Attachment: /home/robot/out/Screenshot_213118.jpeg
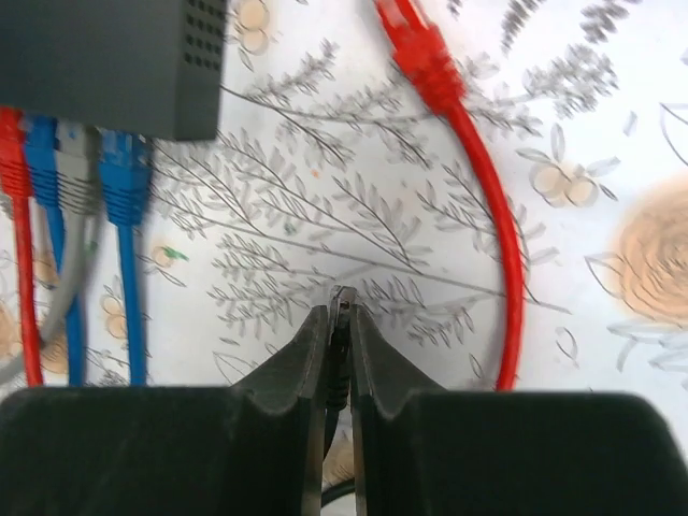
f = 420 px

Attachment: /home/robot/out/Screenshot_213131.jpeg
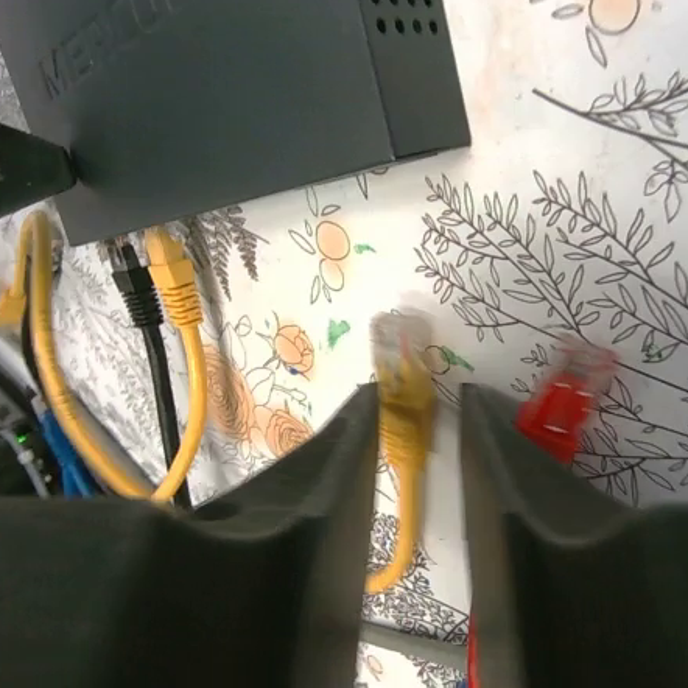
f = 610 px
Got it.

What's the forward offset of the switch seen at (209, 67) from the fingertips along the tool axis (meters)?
0.048m

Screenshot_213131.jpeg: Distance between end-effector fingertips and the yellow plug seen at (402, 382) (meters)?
0.014m

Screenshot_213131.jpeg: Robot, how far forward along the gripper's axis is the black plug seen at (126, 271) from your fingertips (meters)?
0.067m

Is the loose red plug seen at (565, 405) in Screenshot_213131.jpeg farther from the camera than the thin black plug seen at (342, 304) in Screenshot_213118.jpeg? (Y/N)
N

